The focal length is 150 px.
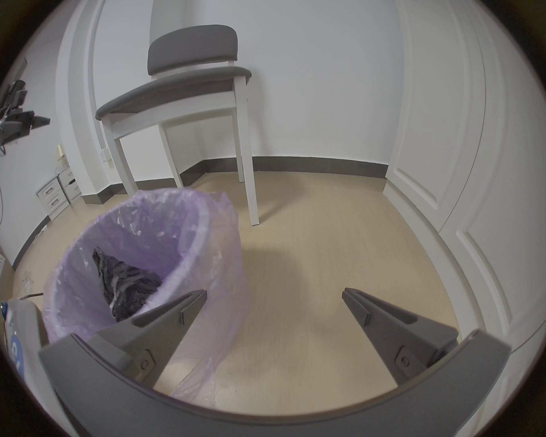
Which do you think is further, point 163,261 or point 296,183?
point 296,183

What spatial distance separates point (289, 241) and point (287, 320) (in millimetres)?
218

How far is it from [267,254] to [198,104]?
1.305ft

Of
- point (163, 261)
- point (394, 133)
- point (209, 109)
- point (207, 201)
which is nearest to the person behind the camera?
point (207, 201)

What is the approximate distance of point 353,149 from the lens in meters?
0.712

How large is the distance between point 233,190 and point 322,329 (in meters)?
0.644

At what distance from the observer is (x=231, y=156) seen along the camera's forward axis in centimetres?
83.5

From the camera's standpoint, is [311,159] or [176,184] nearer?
[176,184]

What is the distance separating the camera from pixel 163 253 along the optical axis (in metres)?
0.202

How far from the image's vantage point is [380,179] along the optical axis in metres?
0.763

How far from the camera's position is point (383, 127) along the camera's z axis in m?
0.598

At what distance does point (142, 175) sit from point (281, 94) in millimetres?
890

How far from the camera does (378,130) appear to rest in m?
0.616

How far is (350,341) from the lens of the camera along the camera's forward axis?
0.206 meters

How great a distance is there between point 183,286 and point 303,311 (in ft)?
0.862

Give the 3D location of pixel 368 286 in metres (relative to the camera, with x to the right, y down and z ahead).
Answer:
(0.226, 0.158, 0.290)

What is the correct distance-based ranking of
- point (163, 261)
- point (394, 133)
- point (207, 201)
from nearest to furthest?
point (207, 201) → point (163, 261) → point (394, 133)

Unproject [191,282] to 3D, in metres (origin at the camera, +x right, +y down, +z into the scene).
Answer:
(-0.055, 0.043, 0.088)

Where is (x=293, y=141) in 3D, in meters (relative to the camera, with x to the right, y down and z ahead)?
(0.116, -0.428, 0.745)

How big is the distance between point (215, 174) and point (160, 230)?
781 mm

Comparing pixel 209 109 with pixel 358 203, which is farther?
pixel 358 203

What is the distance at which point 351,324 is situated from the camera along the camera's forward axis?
0.759 feet

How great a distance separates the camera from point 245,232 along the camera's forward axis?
45.8 cm
